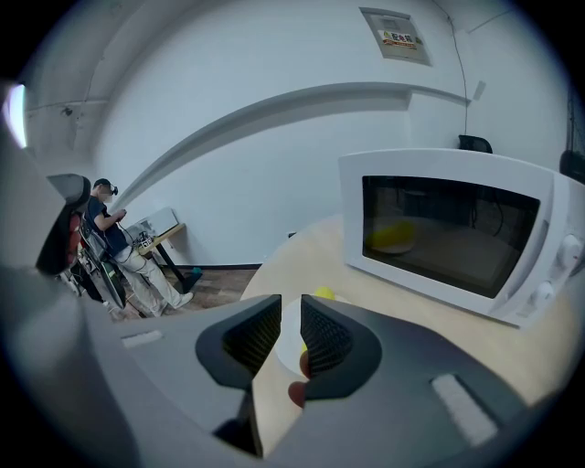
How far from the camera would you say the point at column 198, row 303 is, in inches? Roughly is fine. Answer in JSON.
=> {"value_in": 46}
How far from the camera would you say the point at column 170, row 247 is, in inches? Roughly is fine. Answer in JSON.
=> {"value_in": 65}
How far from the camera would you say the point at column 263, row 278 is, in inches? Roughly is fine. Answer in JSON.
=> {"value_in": 14}
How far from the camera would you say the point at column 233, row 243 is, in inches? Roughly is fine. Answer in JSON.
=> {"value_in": 56}
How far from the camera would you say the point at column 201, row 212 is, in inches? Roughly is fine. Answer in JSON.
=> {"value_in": 51}
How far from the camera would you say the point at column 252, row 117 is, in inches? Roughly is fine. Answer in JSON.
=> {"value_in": 34}
